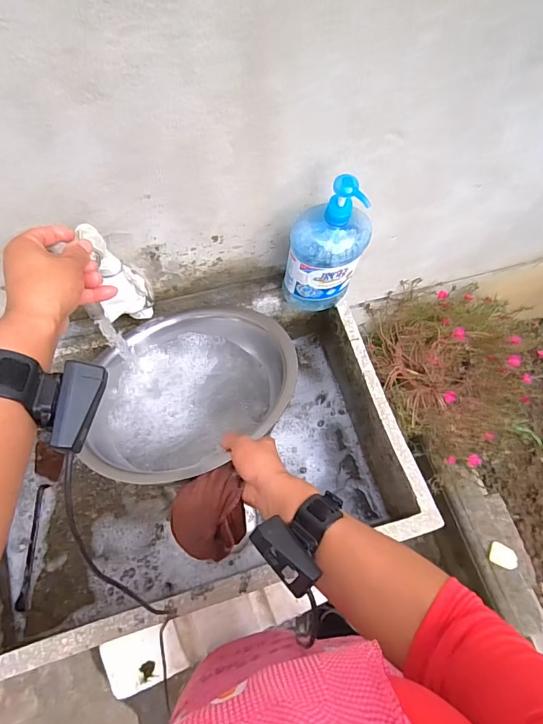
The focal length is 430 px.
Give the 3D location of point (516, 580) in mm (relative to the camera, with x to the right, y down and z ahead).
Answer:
(589, 526, 1029)

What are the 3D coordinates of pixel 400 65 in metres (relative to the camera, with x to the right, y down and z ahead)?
(0.147, -0.339, 0.487)

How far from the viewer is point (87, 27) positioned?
38.4cm

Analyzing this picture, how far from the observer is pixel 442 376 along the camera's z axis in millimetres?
1082

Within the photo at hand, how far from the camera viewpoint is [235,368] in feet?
2.480

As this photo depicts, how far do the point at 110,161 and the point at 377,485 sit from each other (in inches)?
27.47

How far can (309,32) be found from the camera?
43.7cm

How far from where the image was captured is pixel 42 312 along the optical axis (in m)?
0.340

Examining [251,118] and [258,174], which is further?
[258,174]

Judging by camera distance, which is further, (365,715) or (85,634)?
(85,634)

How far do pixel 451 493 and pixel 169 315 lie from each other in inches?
33.50

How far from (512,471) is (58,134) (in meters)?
1.426

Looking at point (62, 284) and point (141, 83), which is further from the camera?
point (141, 83)

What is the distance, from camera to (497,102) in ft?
1.876

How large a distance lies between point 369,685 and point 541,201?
87.2cm

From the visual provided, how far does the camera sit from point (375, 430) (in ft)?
2.484

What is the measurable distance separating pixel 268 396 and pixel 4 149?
0.476m

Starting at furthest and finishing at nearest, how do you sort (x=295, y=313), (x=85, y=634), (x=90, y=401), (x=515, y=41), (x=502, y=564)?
(x=502, y=564) > (x=295, y=313) > (x=85, y=634) > (x=515, y=41) > (x=90, y=401)

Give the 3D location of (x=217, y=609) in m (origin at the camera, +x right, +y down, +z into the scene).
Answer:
(-0.102, 0.468, 0.806)

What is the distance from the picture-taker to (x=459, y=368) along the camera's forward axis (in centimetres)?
103.9

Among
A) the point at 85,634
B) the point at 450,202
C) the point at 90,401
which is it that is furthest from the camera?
the point at 450,202

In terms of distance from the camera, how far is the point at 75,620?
0.753m

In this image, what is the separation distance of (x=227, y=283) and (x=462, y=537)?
34.92 inches
